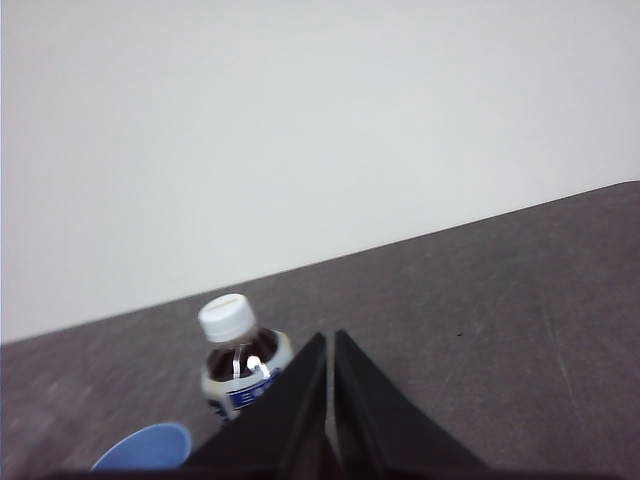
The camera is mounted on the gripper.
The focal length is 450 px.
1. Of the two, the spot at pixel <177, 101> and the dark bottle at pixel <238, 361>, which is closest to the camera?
The dark bottle at pixel <238, 361>
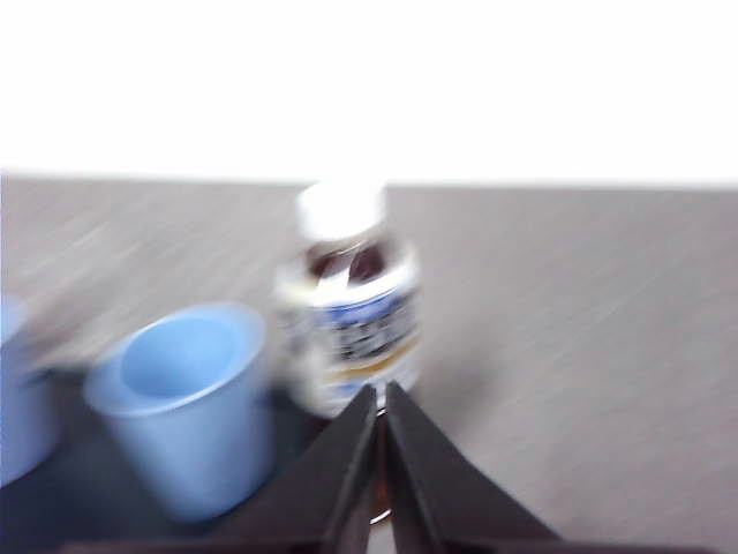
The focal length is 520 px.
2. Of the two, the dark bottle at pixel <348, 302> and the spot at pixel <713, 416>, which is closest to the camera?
The dark bottle at pixel <348, 302>
